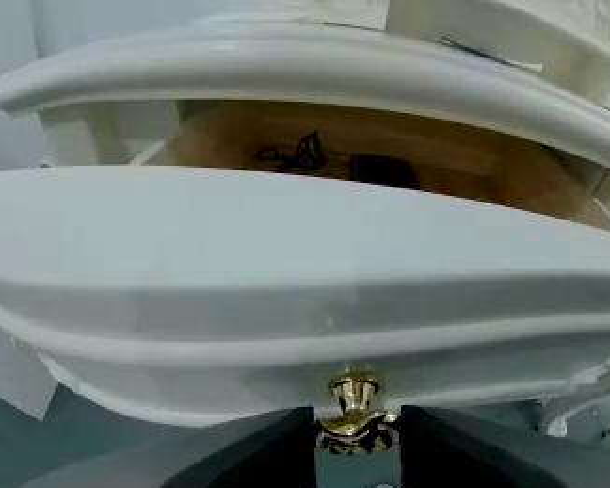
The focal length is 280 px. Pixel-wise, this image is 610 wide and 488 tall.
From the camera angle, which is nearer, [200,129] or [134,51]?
[134,51]

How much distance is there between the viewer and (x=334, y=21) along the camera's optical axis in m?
0.331

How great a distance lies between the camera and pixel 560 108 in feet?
0.365

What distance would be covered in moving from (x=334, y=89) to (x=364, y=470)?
0.756m

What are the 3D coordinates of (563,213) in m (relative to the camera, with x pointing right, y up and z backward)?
(0.206, 0.030, -0.173)

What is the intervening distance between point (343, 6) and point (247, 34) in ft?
0.970

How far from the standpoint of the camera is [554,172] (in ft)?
0.610

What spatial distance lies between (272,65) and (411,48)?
0.066m

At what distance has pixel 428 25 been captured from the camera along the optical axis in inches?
14.57

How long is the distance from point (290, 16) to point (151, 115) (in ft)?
0.886

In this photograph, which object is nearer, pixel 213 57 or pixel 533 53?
pixel 213 57

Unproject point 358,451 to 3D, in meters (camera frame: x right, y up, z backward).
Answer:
(0.016, -0.072, -0.083)

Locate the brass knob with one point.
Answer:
[356,402]

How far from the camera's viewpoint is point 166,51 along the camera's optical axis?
125 mm

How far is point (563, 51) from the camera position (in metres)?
0.301

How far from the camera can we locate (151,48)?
0.128m

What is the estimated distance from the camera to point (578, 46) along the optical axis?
270 mm
